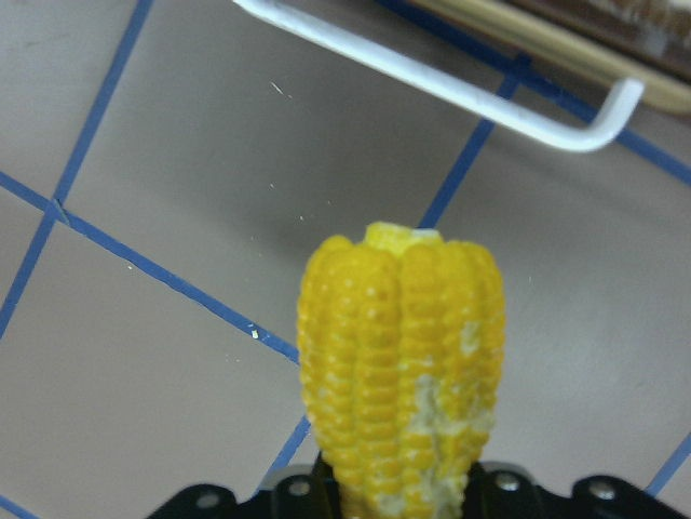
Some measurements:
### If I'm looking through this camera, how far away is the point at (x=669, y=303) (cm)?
34.0 centimetres.

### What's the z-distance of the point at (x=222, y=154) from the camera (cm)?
I'd estimate 35.1 centimetres.

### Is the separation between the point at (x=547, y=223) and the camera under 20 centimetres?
No

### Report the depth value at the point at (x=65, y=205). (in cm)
It's 36.6 centimetres away.

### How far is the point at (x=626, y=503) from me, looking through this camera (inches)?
The camera is 4.0 inches from the point at (x=626, y=503).

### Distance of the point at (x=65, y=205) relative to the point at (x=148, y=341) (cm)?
11.6 centimetres or so.

